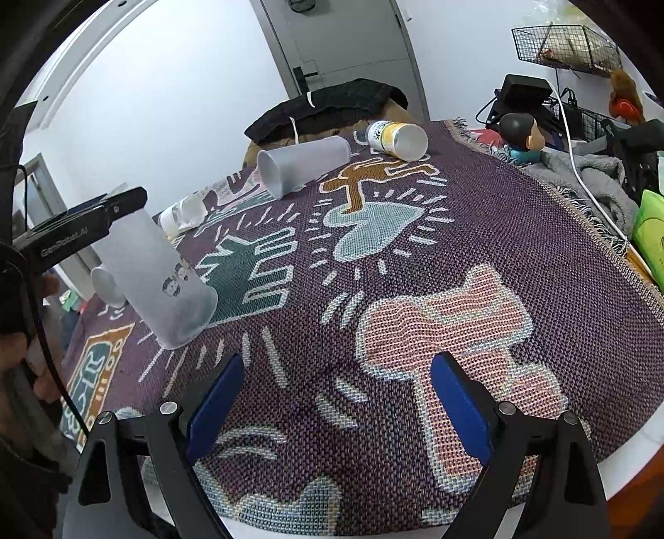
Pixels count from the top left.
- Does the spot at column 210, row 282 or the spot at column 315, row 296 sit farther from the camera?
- The spot at column 210, row 282.
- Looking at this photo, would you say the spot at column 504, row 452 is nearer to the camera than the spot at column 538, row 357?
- Yes.
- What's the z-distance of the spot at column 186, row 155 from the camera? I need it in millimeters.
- 1527 mm.
